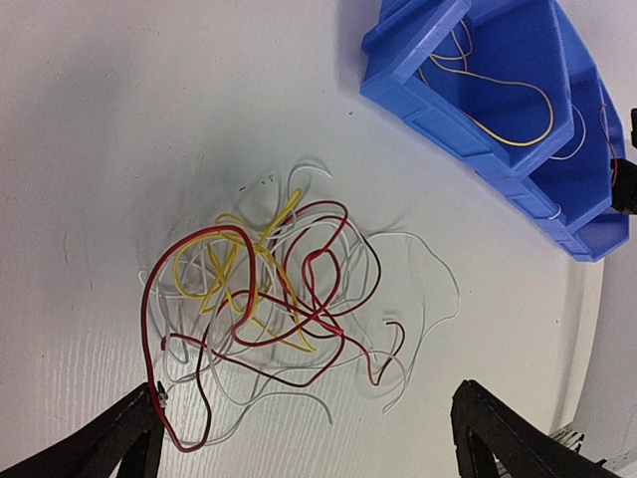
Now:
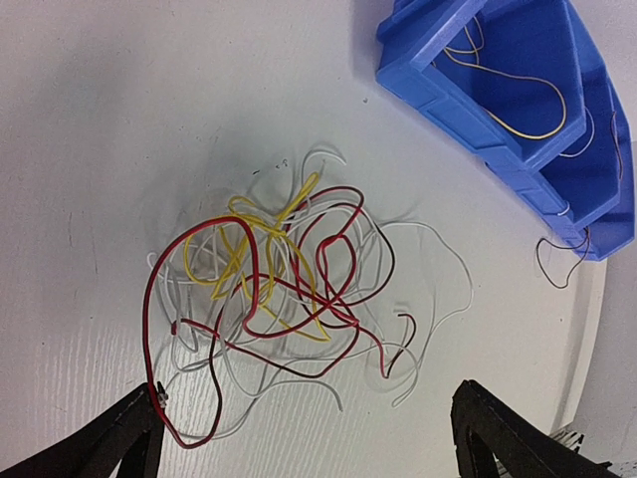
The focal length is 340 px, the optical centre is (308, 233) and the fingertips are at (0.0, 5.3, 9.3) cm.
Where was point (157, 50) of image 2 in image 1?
[145, 70]
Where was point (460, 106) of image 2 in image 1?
[445, 116]
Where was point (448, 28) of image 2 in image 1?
[428, 40]
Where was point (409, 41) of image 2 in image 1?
[392, 52]
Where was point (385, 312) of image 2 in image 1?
[373, 320]
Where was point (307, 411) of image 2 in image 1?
[298, 418]
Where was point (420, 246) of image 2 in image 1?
[408, 255]
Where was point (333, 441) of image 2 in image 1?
[326, 447]
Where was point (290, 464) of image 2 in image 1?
[283, 469]
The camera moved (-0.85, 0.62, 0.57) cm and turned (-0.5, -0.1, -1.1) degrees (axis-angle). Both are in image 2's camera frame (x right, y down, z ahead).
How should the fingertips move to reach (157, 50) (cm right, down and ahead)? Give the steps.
In image 1: (145, 70)
Lens distortion: too large to triangulate
Estimated depth ≈ 16.6 cm
Right of the camera ≈ -8.8 cm
Down from the camera ≈ -10.8 cm
Offset = (right, down, depth) - fingertips = (-8.8, -10.8, 16.6) - (0.0, 5.3, 9.3) = (-8.8, -16.1, 7.3) cm
Would the fingertips close on that exact spot? no
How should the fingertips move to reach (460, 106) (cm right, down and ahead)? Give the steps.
In image 1: (445, 116)
Lens distortion: too large to triangulate
Estimated depth ≈ 20.8 cm
Right of the camera ≈ 10.5 cm
Down from the camera ≈ -8.8 cm
Offset = (right, down, depth) - fingertips = (10.5, -8.8, 20.8) - (0.0, 5.3, 9.3) = (10.5, -14.1, 11.5) cm
Would the fingertips close on that exact spot? no
